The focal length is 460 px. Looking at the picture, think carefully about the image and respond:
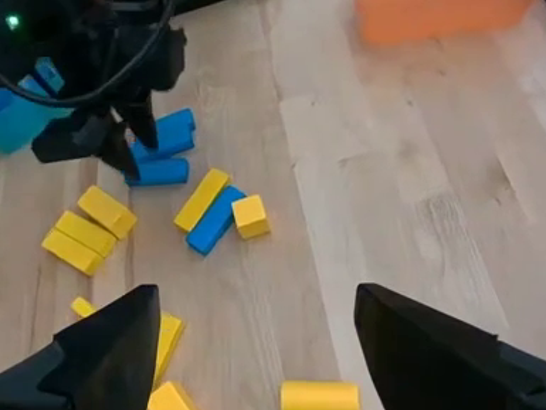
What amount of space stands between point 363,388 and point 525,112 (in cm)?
31.1

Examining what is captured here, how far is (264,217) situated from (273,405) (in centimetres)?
16.8

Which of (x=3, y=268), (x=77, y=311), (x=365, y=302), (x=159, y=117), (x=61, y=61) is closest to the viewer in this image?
(x=365, y=302)

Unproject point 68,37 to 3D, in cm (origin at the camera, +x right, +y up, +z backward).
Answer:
(-15.4, 12.7, -33.4)

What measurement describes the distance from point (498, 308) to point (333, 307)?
0.13 meters

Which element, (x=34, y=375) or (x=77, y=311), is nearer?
(x=34, y=375)

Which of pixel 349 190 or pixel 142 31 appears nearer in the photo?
pixel 142 31

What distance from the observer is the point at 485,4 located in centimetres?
51.2

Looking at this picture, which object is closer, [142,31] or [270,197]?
[142,31]

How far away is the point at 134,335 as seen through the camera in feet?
0.26

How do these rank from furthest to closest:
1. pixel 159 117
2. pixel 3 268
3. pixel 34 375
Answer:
1. pixel 159 117
2. pixel 3 268
3. pixel 34 375

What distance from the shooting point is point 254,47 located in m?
0.60

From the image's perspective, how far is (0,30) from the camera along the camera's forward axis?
0.27 metres

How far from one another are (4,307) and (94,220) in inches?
5.44

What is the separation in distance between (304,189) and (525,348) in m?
0.23

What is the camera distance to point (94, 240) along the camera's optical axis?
1.580 feet

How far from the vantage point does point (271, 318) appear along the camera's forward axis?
42.3 cm

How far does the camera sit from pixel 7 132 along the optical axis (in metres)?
0.56

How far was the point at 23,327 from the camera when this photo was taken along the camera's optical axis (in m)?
0.46

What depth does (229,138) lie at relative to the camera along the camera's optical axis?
0.53 metres

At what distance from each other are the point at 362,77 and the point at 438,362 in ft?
1.64

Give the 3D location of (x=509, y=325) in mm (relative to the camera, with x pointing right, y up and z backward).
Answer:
(189, -97, -389)

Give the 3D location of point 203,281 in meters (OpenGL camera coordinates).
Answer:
(-0.070, -0.077, -0.452)
